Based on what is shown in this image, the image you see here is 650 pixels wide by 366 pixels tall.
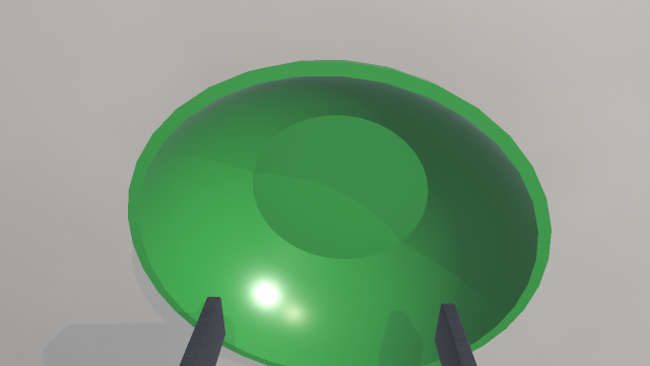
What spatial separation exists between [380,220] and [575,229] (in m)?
0.068

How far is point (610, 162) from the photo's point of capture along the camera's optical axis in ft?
0.420

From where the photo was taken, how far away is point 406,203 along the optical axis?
0.140m

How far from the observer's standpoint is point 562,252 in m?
0.150

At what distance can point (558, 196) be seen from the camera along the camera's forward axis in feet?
0.450

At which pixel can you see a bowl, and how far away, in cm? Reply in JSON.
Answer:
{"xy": [338, 215], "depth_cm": 14.6}

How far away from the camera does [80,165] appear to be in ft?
0.492

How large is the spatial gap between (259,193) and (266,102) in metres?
0.041

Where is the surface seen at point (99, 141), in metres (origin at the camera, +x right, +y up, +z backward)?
(-0.079, 0.014, -0.143)

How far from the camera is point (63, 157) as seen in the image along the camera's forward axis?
0.488ft

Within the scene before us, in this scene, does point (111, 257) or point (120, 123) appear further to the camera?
point (111, 257)

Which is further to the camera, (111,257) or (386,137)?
(111,257)

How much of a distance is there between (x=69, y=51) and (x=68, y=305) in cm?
13.2

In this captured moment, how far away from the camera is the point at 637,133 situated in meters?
0.122

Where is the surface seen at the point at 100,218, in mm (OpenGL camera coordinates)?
(-90, -14, -164)

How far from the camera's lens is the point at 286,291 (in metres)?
0.156

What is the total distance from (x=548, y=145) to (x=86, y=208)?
0.169 metres

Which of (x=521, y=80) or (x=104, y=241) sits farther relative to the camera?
(x=104, y=241)
